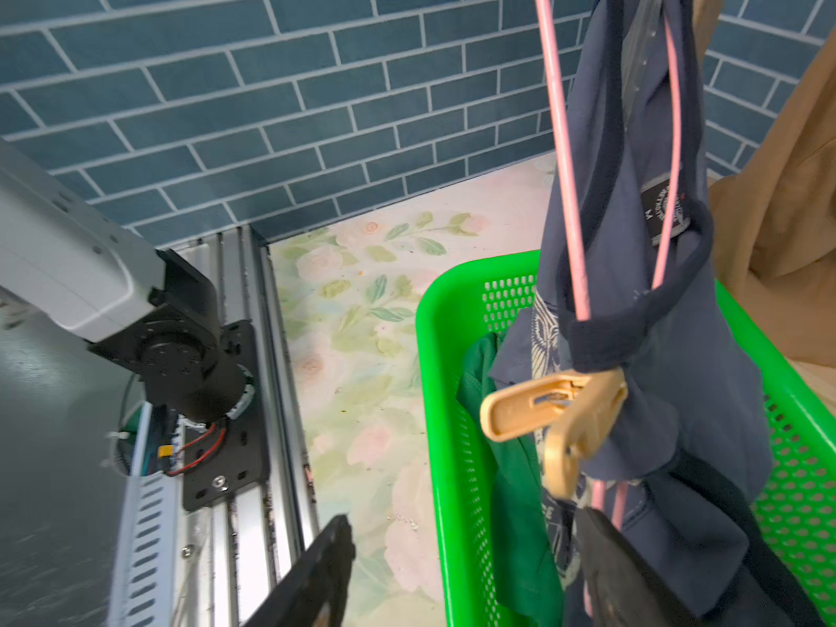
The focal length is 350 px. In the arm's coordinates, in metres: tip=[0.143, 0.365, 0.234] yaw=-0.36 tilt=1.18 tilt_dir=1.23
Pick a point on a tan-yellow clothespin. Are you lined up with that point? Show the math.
Tan-yellow clothespin: at (530, 403)
Going straight down, the gripper lands at: (469, 591)
Offset right in the image ≈ 0.022 m
Offset up in the image ≈ 0.031 m
Image right, in the arm's axes = (cos(yaw), sin(yaw)) = (cos(-0.36), sin(-0.36)) = (0.936, -0.352)
Image up, in the arm's axes = (-sin(yaw), cos(yaw)) = (0.352, 0.936)
Move = offset right * image right + offset up * image up = 0.022 * (0.936, -0.352) + 0.031 * (0.352, 0.936) = (0.032, 0.021) m
Goal = tip + move = (0.143, 0.365) + (0.032, 0.021) = (0.175, 0.386) m
Distance to move = sqrt(0.032^2 + 0.021^2) = 0.038 m
Lined up (within 0.02 m)? 0.038 >= 0.02, so no
